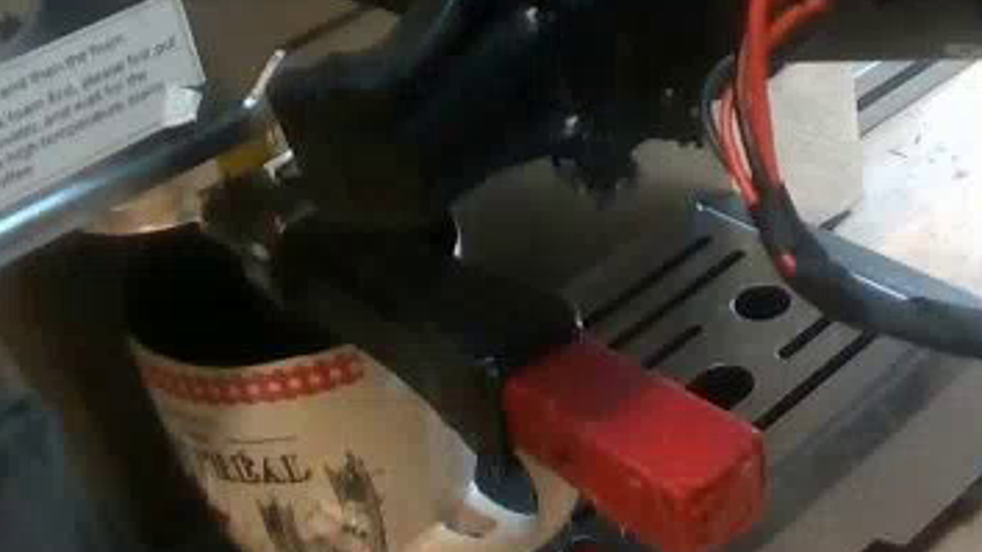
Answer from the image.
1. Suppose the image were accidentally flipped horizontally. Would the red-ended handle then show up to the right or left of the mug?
left
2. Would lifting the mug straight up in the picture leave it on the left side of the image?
yes
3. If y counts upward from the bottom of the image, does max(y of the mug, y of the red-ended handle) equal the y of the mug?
no
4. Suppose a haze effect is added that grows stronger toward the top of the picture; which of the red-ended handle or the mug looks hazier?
the red-ended handle
